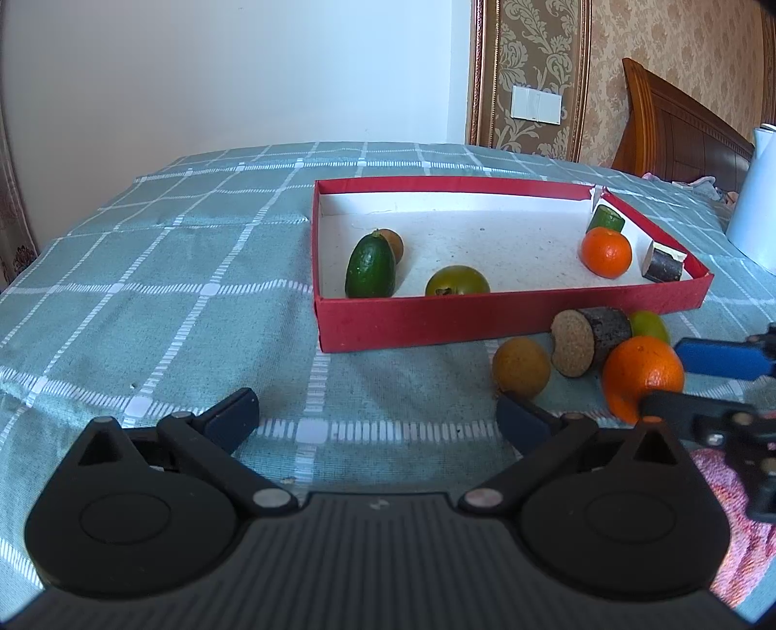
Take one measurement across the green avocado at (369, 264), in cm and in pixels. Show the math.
Physical size ≈ 2.8 cm
Endpoints: (347, 264), (396, 264)
Size in the image = 396 − 347 = 49 px
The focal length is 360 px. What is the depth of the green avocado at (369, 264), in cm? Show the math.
Distance = focal length × physical size / size in the image = 360 × 2.8 / 49 = 20.6 cm
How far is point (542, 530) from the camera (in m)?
0.047
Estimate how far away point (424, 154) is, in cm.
54.4
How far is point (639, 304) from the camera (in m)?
0.193
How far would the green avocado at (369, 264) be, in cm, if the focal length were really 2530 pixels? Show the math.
Distance = focal length × physical size / size in the image = 2530 × 2.8 / 49 = 144.6 cm
